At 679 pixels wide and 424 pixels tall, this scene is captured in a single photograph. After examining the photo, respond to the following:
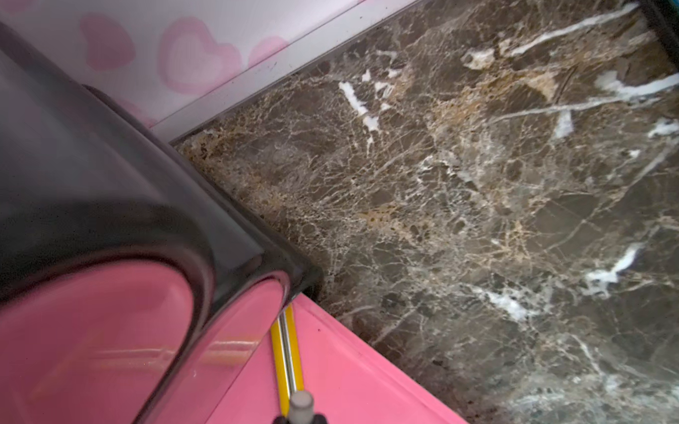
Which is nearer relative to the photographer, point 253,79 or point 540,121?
point 540,121

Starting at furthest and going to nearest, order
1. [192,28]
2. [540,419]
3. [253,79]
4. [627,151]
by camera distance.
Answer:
[253,79] > [192,28] > [627,151] > [540,419]

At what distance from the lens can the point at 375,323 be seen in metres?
0.192

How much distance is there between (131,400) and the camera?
0.221 feet

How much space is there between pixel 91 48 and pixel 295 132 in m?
0.132

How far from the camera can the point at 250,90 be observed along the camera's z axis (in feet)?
0.789

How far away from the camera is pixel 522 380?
174 millimetres

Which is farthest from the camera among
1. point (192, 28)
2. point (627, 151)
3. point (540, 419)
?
point (192, 28)

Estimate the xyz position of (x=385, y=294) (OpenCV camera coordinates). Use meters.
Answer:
(0.025, 0.046, 0.195)

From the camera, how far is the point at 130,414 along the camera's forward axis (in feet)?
0.230

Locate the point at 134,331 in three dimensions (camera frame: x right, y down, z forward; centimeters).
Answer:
(-3.9, 2.1, 5.7)

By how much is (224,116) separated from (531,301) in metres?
0.219

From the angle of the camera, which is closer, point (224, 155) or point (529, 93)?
point (529, 93)

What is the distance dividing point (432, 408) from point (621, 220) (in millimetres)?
128

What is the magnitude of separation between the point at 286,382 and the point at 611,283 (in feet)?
0.557

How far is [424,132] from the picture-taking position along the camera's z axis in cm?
21.1

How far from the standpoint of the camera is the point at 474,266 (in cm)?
19.0

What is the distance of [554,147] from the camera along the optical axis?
0.646 ft

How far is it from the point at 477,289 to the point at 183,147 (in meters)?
0.215

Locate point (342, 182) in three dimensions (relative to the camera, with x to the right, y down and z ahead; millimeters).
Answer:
(0, -17, 214)

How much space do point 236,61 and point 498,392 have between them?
258 mm

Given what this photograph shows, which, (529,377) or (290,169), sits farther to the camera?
(290,169)

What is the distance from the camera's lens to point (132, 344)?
0.191ft
